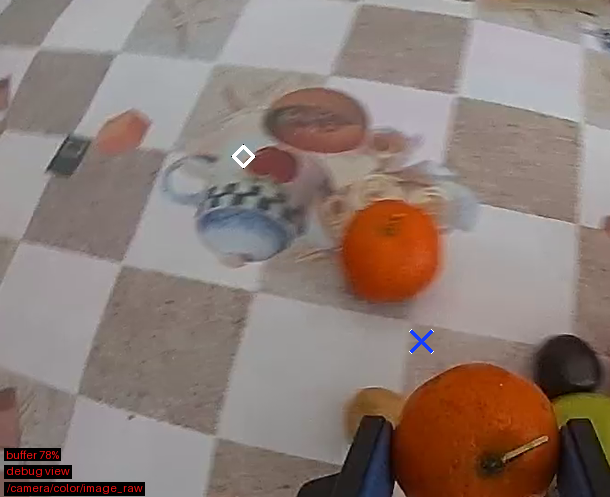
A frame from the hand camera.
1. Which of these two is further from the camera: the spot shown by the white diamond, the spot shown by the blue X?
I think the spot shown by the white diamond.
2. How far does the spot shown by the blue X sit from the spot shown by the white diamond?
I'd say 5 in.
